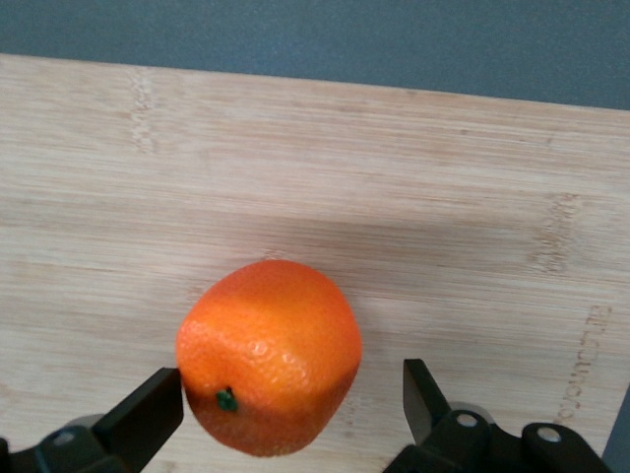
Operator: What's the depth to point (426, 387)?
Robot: That's 12.5cm.
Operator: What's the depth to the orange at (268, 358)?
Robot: That's 12.3cm.
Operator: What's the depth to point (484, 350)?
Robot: That's 18.5cm.
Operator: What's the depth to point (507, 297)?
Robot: That's 17.6cm.
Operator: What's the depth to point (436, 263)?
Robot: That's 17.3cm.
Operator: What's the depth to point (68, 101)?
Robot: That's 16.0cm.
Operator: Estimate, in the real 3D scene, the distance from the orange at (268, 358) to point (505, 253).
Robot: I'd say 11.5cm.
